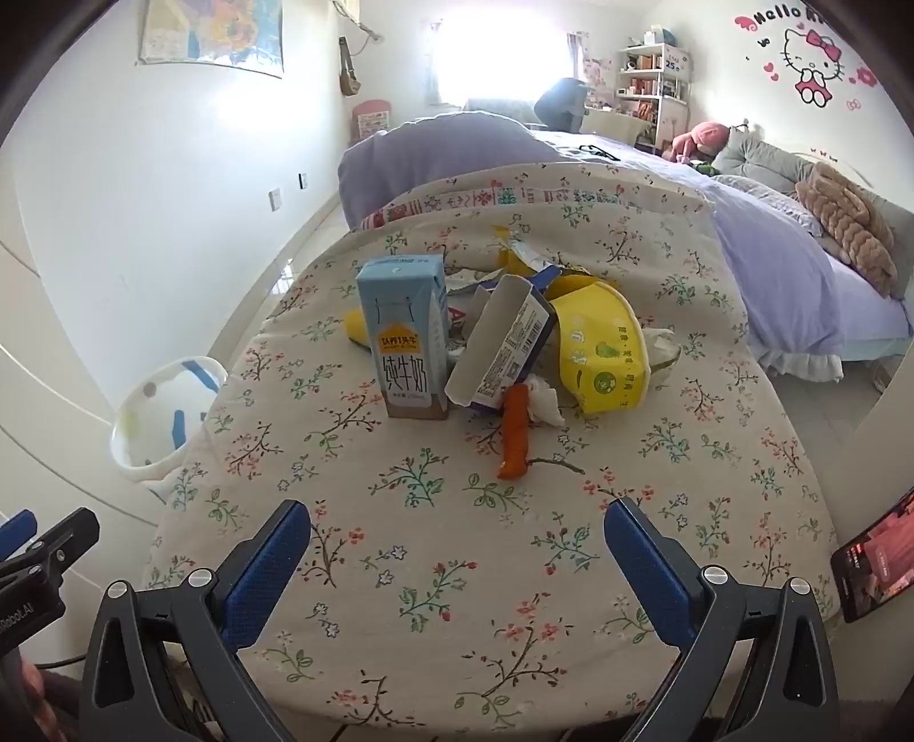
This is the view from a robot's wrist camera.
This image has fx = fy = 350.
<question>the cardboard box at pixel x=401, y=289, width
Tell me briefly.</question>
<answer>Best guess: 4.9 cm.</answer>
